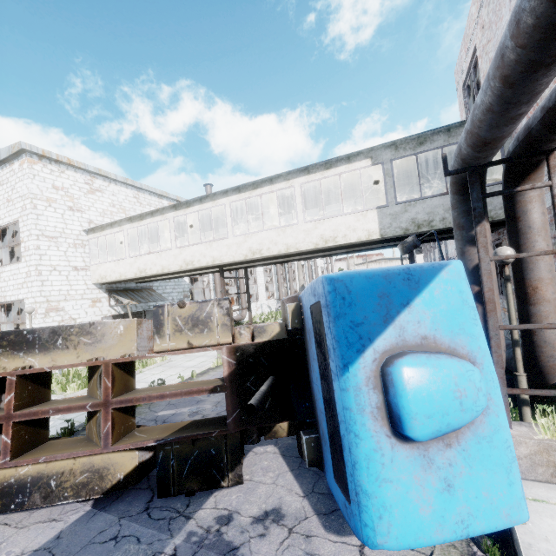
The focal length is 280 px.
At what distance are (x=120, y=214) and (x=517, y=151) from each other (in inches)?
763

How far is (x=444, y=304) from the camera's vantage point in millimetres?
3133

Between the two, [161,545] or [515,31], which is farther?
[161,545]

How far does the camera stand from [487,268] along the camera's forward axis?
4.45 metres

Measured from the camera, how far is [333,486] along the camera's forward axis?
3.62 metres

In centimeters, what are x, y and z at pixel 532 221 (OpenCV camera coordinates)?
(445, -100, 487)

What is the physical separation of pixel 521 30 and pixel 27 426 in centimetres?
792

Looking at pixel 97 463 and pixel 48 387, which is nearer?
pixel 97 463

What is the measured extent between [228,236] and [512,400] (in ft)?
33.7

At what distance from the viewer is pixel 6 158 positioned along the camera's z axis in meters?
13.9

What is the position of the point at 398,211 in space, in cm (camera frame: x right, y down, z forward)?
(396, -219, 915)

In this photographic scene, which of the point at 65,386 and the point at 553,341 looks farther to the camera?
the point at 65,386

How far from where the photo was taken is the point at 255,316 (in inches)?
1147

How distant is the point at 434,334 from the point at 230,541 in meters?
3.64

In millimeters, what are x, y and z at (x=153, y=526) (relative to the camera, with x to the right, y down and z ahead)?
(-1767, 3515, 3939)

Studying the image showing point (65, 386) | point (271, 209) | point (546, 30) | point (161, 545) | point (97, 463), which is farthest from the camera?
point (271, 209)

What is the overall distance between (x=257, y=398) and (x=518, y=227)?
5413mm

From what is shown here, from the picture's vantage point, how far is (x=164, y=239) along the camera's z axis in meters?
18.1

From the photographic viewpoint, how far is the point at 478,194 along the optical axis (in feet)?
14.7

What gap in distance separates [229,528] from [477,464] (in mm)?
3211

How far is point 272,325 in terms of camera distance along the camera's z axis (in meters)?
5.28

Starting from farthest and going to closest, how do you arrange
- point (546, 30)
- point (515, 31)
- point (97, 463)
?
point (97, 463) → point (515, 31) → point (546, 30)

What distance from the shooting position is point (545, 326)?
4168 millimetres
